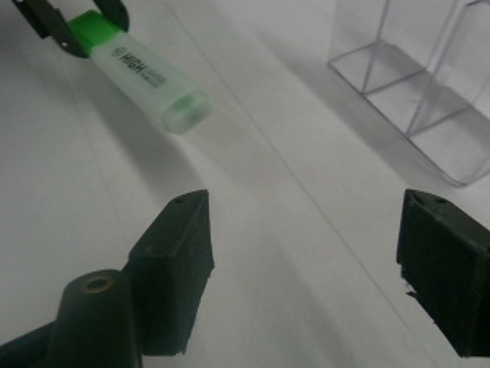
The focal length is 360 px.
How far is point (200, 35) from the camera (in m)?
0.269
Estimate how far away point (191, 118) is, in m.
0.158
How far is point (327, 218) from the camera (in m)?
0.182
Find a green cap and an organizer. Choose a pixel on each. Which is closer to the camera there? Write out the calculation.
Green cap: pixel (92, 28), depth ≈ 19.3 cm
Organizer: pixel (467, 69), depth ≈ 15.9 cm
Compare the depths: 15.9 < 19.3
Closer to the camera: organizer
